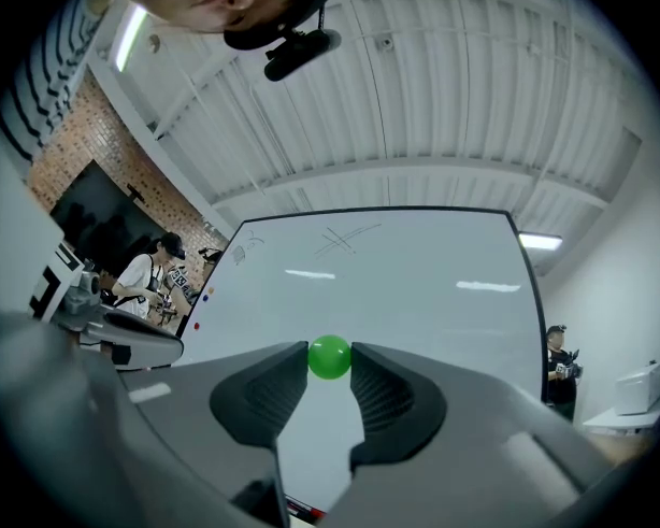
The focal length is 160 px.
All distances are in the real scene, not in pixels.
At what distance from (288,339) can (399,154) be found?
1846 millimetres

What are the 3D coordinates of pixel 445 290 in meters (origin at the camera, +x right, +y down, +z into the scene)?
(0.281, 0.067, 0.344)

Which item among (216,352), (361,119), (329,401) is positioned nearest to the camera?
(329,401)

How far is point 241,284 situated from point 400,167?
1628 millimetres

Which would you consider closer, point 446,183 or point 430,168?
point 430,168

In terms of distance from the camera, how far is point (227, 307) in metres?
0.538

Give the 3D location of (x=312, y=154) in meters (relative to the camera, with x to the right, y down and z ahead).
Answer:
(-0.198, -1.211, 1.581)

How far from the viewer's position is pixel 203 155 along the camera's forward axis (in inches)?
66.94

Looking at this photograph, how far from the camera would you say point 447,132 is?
1063 millimetres

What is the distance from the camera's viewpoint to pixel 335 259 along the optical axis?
502 mm

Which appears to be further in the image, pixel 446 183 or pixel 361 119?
pixel 446 183

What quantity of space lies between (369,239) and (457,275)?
27.4 centimetres

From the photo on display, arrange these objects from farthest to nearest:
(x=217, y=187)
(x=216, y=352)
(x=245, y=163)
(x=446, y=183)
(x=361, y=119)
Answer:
1. (x=217, y=187)
2. (x=245, y=163)
3. (x=446, y=183)
4. (x=361, y=119)
5. (x=216, y=352)

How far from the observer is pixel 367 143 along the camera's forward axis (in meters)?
1.380

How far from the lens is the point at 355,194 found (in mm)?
1946

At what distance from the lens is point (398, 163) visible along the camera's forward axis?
135.8cm

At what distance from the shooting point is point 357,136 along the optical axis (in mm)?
1332

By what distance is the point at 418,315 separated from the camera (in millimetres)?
338

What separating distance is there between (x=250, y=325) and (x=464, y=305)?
0.589 meters

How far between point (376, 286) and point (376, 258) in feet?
0.288

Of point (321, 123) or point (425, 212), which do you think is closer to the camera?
point (425, 212)

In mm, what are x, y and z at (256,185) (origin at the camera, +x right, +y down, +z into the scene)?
(-927, -982, 1816)

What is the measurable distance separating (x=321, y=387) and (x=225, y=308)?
449 mm
